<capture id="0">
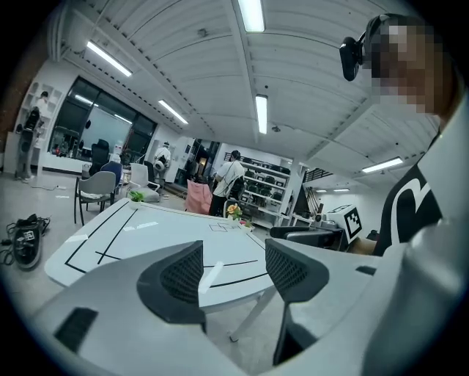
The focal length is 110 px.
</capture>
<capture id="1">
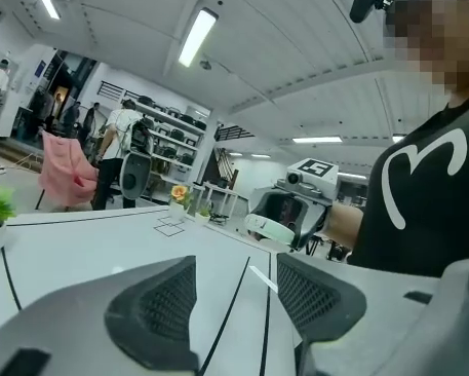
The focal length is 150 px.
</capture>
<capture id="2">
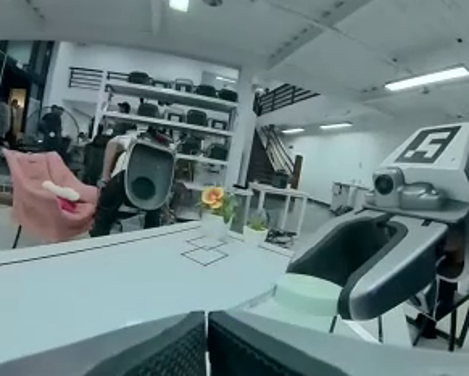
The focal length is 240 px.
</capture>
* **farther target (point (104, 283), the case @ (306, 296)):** point (104, 283)
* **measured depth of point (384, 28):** 8.1 feet
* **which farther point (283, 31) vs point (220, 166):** point (220, 166)
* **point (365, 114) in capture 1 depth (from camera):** 7.2 feet
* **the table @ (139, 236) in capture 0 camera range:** 1.0 feet
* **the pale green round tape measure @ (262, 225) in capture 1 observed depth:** 0.5 feet
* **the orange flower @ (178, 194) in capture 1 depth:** 2.0 feet
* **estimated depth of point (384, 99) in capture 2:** 14.2 feet
